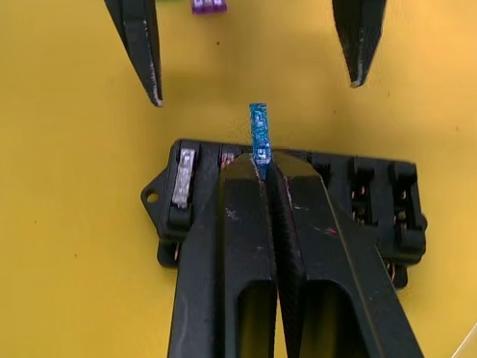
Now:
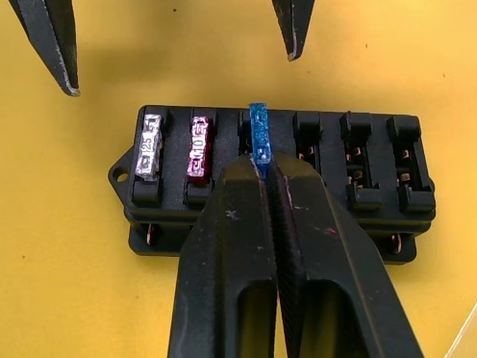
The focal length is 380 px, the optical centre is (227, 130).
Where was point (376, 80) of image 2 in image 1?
[395, 127]
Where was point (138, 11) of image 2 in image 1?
[186, 41]
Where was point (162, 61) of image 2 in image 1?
[205, 90]
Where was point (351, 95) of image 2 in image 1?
[371, 139]
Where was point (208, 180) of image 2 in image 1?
hidden
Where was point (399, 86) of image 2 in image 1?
[415, 134]
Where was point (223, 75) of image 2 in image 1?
hidden
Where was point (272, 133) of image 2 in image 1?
hidden
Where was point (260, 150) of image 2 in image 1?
on the gripper
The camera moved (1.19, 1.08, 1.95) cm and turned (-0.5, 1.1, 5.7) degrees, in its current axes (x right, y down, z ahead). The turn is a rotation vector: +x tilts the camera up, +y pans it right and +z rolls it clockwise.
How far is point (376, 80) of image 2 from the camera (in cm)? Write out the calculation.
In image 1: (395, 127)
Lens distortion: small
Corrected for the turn = (395, 127) rotated by (0.5, -1.1, -5.7) degrees = (385, 108)
Parallax in y = 108 - 80 = 28 px
Pixels from centre = 108 - 130 = -22 px
Depth = (focal length · move down - pixels from centre · move ahead) / parallax = (380 · 1.08 - (-22) · 1.95) / 28 = (410.4 - (-42.9)) / 28 = 453.3 / 28 = 16.2 cm
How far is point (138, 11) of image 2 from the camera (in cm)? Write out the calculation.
In image 1: (186, 41)
Lens distortion: small
Corrected for the turn = (186, 41) rotated by (0.5, -1.1, -5.7) degrees = (170, 42)
Parallax in x = 170 - 138 = 32 px
Pixels from centre = 170 - 227 = -57 px
Depth = (focal length · move right - pixels from centre · move ahead) / parallax = (380 · 1.19 - (-57) · 1.95) / 32 = (452.2 - (-111.15)) / 32 = 563.35 / 32 = 17.6 cm
